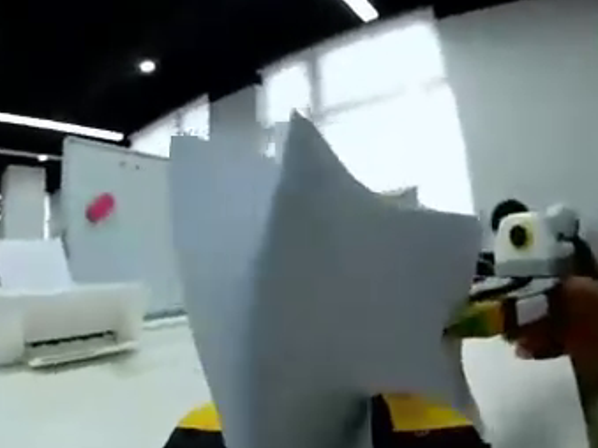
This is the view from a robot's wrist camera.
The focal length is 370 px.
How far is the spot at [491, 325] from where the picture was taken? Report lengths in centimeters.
Depth: 24.4 centimeters.
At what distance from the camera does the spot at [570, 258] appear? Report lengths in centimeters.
Estimated at 28.1 centimeters.
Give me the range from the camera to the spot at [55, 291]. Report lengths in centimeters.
Estimated at 64.9 centimeters.
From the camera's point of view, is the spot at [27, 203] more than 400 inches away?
No.
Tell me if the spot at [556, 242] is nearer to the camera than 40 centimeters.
Yes.
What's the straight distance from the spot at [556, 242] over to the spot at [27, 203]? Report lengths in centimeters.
It's about 609.6 centimeters.
